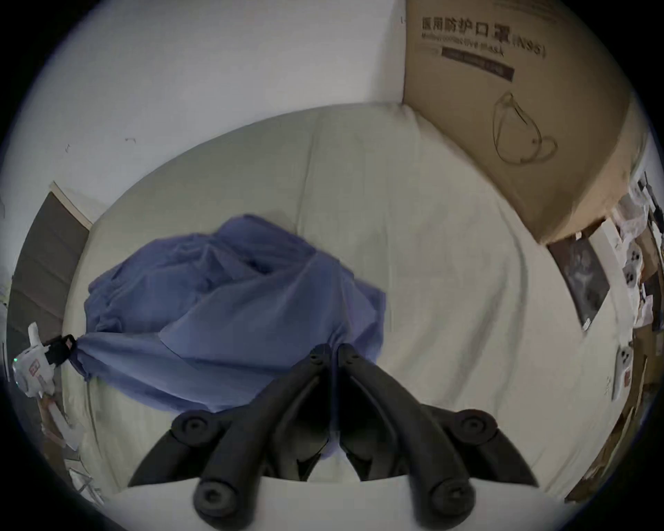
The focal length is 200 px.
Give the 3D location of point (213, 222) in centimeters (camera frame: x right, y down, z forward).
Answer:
(-17.7, -6.5, 25.6)

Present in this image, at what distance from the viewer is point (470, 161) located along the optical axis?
10.77 inches

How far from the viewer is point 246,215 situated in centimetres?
24.5

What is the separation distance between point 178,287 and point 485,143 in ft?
1.86

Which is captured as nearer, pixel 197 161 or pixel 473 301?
pixel 473 301

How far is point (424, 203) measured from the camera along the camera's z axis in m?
0.23

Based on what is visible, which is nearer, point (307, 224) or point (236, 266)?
point (236, 266)

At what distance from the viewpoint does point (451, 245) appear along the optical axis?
0.20 meters

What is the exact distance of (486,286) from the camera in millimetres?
170

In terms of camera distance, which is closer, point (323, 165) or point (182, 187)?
point (323, 165)

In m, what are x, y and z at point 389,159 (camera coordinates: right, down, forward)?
(0.093, -0.173, 0.280)

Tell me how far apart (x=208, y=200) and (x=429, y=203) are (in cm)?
34.7

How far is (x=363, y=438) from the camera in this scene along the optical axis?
0.207ft

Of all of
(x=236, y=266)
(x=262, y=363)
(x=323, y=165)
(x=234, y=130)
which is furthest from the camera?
(x=234, y=130)

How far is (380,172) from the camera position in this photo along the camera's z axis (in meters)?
0.26

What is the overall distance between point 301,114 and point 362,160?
30.3 cm

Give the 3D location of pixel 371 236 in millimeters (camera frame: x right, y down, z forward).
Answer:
(44, -33, 213)

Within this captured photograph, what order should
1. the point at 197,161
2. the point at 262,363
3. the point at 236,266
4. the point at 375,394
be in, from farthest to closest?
the point at 197,161 > the point at 236,266 > the point at 262,363 > the point at 375,394

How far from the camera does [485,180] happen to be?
0.25m

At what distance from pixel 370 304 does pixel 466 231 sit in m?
0.15

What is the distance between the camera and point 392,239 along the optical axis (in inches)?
8.21

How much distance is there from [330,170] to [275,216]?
0.11 meters

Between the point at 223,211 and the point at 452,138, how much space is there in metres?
0.49
